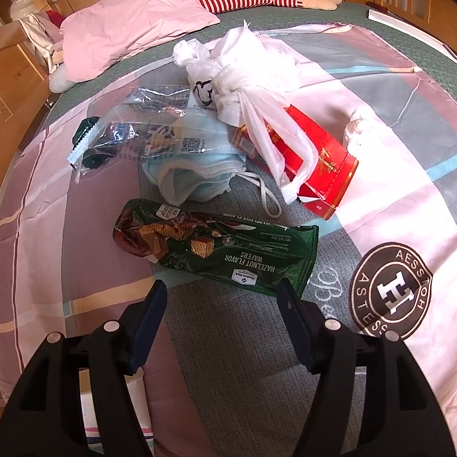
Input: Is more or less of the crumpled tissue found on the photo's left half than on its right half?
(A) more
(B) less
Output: B
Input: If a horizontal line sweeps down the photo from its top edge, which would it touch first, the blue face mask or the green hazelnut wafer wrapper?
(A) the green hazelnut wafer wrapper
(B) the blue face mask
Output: B
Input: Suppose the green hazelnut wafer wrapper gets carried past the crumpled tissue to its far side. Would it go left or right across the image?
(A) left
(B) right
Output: B
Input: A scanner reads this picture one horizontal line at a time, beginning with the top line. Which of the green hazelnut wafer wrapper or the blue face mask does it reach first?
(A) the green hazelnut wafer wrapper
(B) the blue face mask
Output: B
